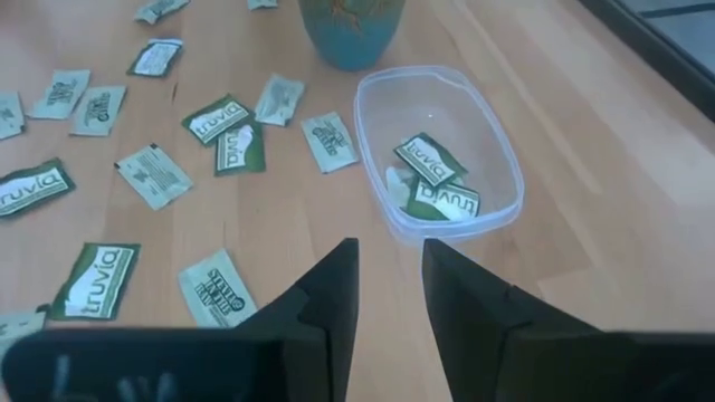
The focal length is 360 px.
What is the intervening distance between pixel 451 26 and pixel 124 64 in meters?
0.35

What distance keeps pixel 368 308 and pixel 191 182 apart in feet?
0.54

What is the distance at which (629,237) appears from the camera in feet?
0.86

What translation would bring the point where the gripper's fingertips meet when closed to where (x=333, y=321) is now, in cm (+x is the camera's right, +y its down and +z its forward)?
(-1.5, 0.2, -4.8)

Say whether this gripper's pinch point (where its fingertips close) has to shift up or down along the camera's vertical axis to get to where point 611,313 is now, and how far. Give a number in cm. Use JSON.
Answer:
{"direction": "down", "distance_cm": 5.4}

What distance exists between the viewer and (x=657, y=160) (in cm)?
30.6

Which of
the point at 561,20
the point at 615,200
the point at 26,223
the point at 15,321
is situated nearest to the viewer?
the point at 15,321

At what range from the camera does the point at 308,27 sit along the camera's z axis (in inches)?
12.59

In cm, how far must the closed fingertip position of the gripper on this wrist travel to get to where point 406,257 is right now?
14.2

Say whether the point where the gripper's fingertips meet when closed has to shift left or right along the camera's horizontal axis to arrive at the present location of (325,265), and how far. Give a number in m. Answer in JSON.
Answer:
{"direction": "left", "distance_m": 0.018}

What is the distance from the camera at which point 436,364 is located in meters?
0.21

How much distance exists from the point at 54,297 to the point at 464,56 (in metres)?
0.40

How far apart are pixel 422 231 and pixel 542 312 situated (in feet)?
0.49

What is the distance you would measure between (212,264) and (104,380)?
220mm

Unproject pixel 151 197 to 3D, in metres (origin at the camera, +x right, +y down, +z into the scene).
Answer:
(-0.154, -0.003, 0.268)

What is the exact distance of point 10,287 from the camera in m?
0.23

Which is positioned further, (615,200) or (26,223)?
(615,200)

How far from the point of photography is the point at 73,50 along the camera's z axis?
363 mm

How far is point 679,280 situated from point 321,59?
34.6 centimetres

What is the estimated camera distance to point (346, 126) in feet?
1.04

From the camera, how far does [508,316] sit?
62mm

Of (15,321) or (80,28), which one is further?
(80,28)

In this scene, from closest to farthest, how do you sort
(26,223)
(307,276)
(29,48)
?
(307,276), (26,223), (29,48)

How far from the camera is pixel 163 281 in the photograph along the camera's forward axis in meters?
0.23

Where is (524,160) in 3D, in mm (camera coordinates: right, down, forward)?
(139, -34, 301)

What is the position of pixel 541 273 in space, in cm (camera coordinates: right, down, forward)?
(12.4, 4.9, 24.4)

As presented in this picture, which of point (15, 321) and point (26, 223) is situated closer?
point (15, 321)
